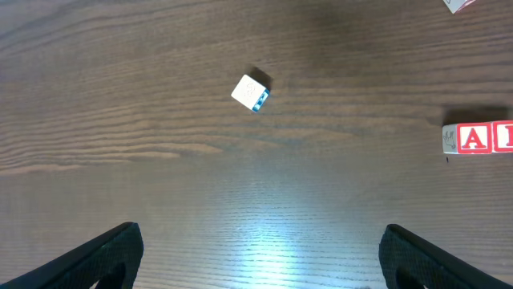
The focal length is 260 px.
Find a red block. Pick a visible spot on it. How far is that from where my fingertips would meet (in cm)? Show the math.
Where the fingertips would meet: pixel (255, 237), depth ≈ 9.5 cm
Red block: pixel (474, 132), depth ≈ 24.8 cm
Ahead = object depth - fingertip depth = 24.8 - 9.5 = 15.3 cm
Right of the fingertips ≈ 21.0 cm
Down from the fingertips ≈ -4.6 cm
Distance = √(ahead² + right² + down²) = √(15.3² + 21.0² + (-4.6)²) = 26.4 cm
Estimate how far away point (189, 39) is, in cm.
34.6
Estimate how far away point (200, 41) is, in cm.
34.2
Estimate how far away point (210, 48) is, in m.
0.339
